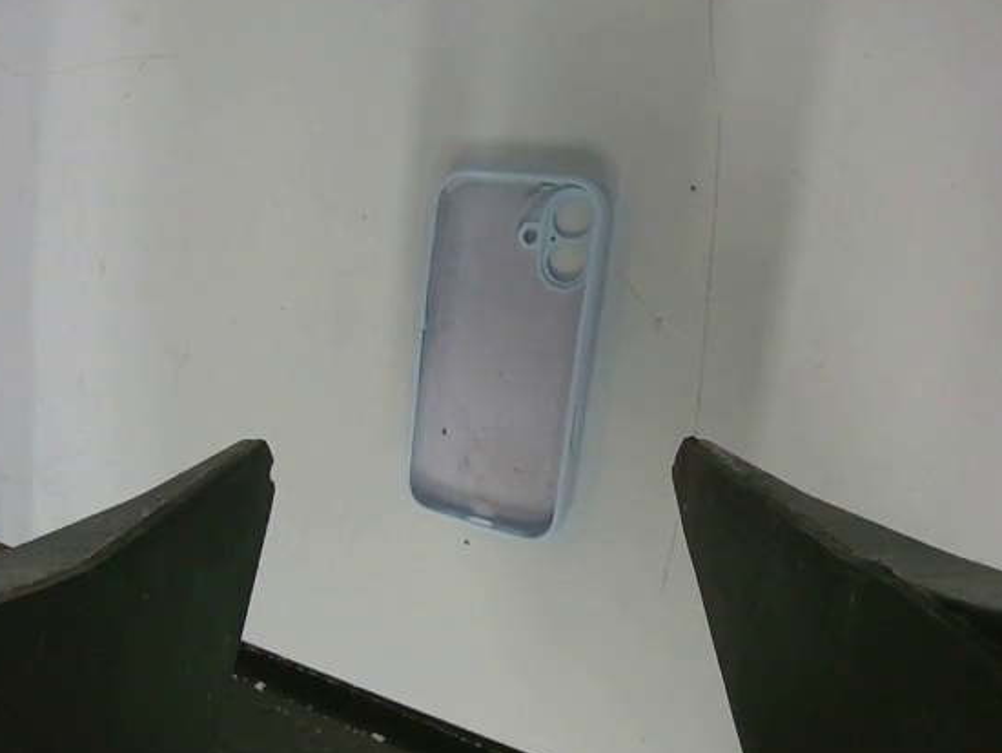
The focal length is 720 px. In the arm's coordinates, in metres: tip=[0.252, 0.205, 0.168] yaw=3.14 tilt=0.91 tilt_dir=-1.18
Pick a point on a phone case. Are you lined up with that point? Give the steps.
Phone case: pixel (520, 239)
Where the gripper would land, going straight down: (646, 390)
Error right in the picture: about -0.051 m
Error up in the picture: about 0.063 m
Picture right, in the arm's axes = (cos(yaw), sin(yaw)) = (cos(3.14), sin(3.14)) = (-1.000, 0.002)
Picture up, in the arm's axes = (-sin(yaw), cos(yaw)) = (-0.002, -1.000)
Move = error right * picture right + error up * picture up = -0.051 * (-1.000, 0.002) + 0.063 * (-0.002, -1.000) = (0.051, -0.063) m
Target = tip + move = (0.252, 0.205) + (0.051, -0.063) = (0.303, 0.142) m
Distance to move = sqrt(0.051^2 + (-0.063)^2) = 0.081 m
Lined up (within 0.02 m)? 0.081 >= 0.02, so no
